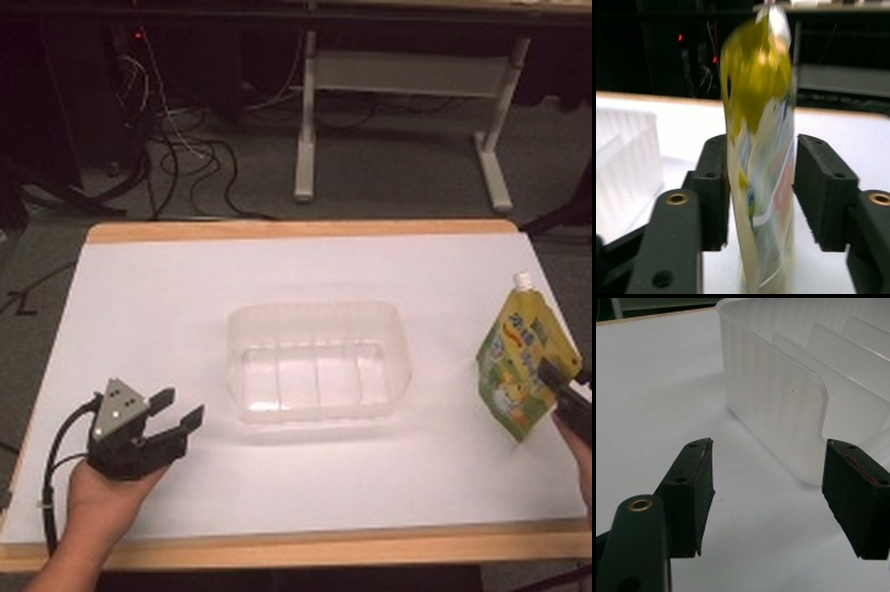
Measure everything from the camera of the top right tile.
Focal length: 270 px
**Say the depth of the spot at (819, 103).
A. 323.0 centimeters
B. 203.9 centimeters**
B

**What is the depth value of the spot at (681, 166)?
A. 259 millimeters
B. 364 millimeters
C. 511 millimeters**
B

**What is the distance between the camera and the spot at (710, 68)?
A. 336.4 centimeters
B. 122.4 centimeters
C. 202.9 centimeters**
C

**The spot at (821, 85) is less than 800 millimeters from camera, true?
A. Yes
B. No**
B

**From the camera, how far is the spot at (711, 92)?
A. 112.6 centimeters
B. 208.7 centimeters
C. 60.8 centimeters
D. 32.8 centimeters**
B

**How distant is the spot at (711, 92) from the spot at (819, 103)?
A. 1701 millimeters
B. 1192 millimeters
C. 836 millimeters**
C

